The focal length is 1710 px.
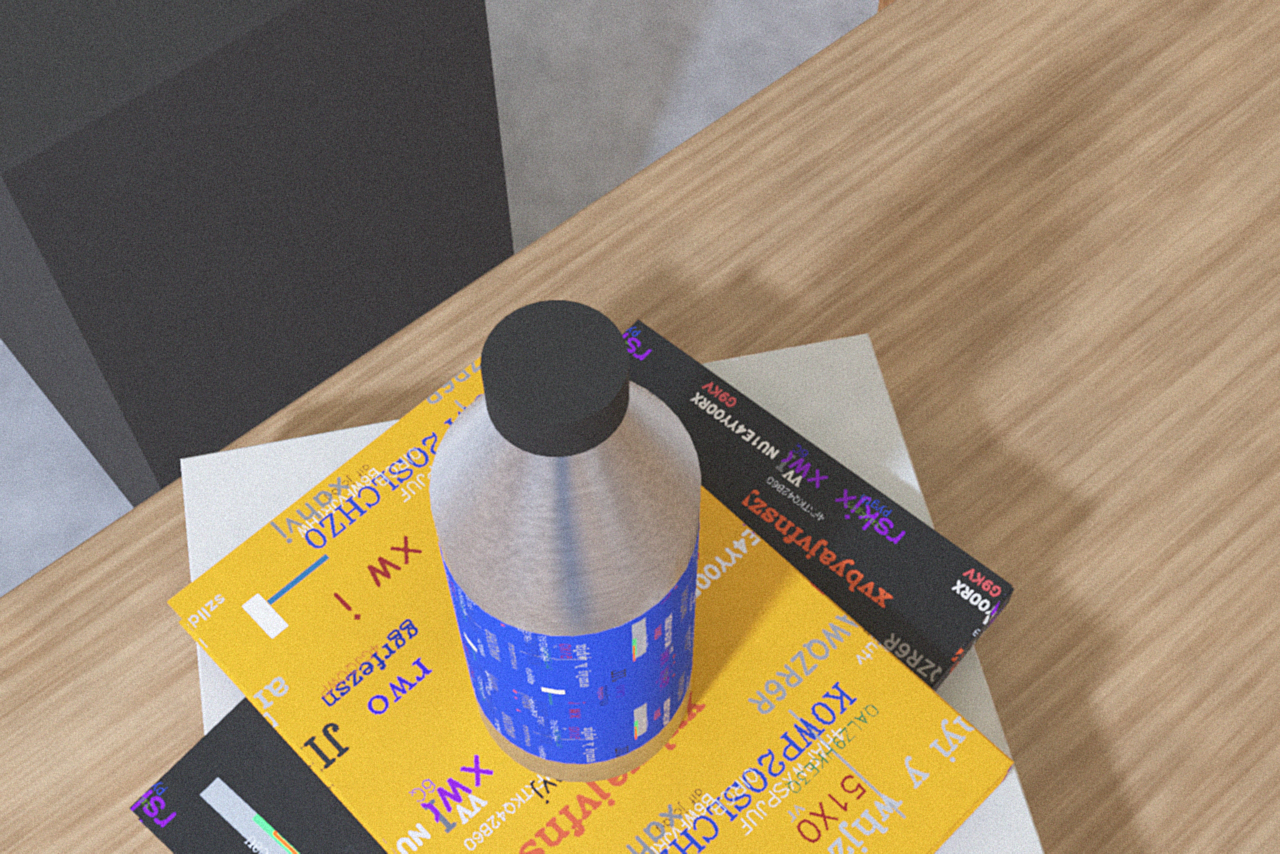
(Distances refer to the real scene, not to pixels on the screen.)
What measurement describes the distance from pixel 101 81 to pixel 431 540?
569 mm

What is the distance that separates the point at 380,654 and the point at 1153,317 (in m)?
0.325

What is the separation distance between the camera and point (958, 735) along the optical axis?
478 mm

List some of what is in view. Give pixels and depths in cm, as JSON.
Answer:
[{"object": "bottle", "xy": [570, 546], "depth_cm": 36.5}]

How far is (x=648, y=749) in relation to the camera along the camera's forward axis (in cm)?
46.8

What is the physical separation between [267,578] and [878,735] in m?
0.183

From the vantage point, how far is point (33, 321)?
1.282 meters

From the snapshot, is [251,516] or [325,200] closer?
[251,516]

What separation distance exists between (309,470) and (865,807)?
0.685 ft

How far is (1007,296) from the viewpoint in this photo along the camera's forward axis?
2.128 feet

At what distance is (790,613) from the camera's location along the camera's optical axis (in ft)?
1.633

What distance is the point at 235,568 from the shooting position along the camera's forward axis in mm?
506

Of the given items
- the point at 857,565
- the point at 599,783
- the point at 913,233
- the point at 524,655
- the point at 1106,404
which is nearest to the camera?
the point at 524,655

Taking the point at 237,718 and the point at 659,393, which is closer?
the point at 237,718

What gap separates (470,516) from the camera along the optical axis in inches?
14.63

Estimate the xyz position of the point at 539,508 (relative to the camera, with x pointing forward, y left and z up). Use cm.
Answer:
(36.1, 2.1, -1.7)

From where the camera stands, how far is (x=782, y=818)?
466mm

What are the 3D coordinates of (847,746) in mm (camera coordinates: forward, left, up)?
(477, -58, -89)
